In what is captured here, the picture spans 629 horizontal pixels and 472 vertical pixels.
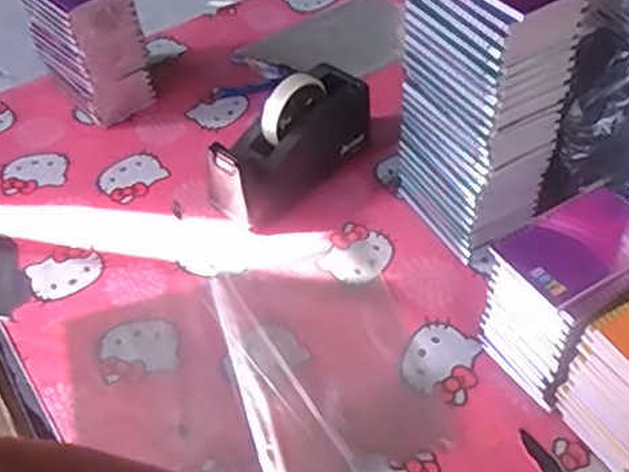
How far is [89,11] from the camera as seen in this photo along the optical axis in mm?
893

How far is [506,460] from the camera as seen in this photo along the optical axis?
2.095 ft

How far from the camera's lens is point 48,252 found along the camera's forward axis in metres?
0.841

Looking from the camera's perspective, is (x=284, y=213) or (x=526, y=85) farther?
(x=284, y=213)

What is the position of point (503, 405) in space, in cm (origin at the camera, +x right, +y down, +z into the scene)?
(16.9, 15.2, 67.4)

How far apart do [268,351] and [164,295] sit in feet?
0.434

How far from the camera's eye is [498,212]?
76.3 cm

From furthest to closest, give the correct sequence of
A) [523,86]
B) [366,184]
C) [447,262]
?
1. [366,184]
2. [447,262]
3. [523,86]

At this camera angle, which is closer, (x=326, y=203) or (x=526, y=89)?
(x=526, y=89)

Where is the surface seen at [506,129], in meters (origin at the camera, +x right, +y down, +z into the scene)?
(0.173, -0.096, 0.683)

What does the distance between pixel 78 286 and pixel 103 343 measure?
0.313 feet

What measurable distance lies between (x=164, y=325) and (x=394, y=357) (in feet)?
0.767

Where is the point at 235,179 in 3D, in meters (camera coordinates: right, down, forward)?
(-0.086, -0.062, 0.822)

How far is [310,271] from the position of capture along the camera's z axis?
2.629ft

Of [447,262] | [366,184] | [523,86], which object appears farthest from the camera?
[366,184]

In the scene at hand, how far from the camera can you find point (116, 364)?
0.736m

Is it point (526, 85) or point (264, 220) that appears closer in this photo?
point (526, 85)

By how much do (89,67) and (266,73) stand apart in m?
0.249

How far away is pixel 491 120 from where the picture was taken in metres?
0.660

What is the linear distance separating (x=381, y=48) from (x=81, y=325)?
0.599 metres

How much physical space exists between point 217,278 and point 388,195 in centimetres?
22.3

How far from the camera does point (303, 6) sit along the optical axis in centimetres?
119.3

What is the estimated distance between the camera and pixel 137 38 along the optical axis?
963 millimetres
